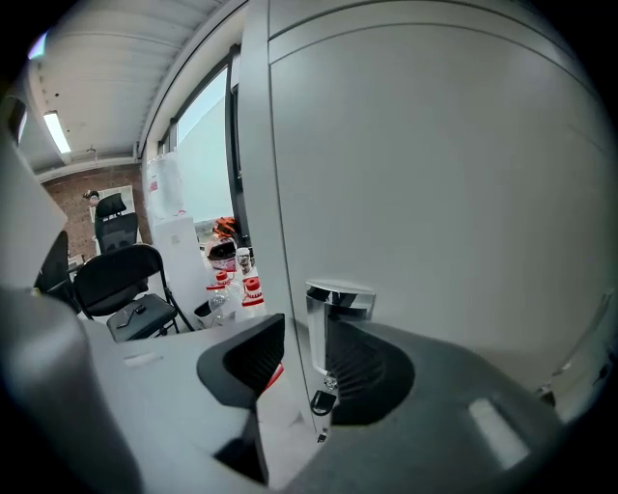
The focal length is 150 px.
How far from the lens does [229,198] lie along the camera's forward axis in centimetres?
108.1

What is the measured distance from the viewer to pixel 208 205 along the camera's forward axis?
1141mm

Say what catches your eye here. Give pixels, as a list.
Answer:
- small key (323, 399)
- chrome handle (317, 333)
- grey locker door (443, 183)

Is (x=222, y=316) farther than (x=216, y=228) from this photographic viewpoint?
No

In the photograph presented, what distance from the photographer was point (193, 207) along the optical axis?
3.946ft

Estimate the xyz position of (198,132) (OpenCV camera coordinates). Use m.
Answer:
(-1.123, -1.144, 1.074)

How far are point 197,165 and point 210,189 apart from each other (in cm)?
35.0

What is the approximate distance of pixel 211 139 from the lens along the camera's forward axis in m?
1.02

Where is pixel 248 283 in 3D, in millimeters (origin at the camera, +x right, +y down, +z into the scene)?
(-257, 176, 603)

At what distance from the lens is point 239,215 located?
1044 mm

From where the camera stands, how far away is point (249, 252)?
98.1cm

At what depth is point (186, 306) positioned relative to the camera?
0.79 meters

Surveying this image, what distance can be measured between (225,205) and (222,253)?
0.39 meters

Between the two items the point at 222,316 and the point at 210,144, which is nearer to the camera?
the point at 222,316

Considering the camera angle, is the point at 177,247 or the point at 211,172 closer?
the point at 177,247

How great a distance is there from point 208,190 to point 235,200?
1.224 ft

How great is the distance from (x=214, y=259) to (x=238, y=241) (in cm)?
25.3

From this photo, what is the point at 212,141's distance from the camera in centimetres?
102.5
